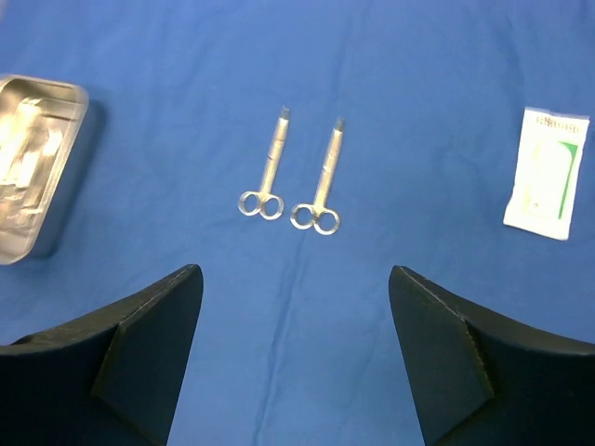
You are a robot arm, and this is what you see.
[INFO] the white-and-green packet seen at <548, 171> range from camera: 14 in
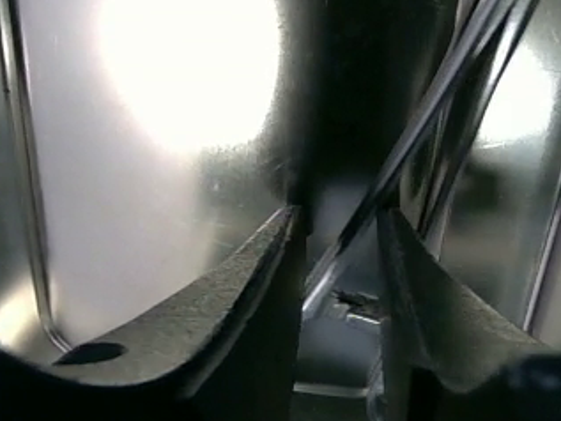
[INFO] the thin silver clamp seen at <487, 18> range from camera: 5 in
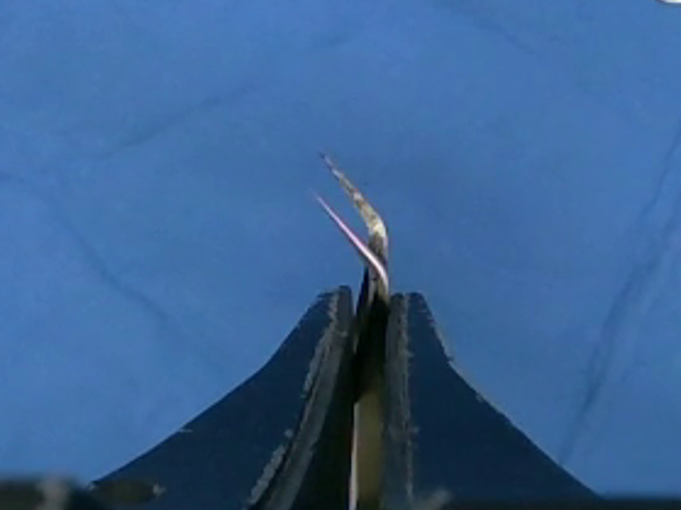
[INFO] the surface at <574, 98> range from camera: 15 in
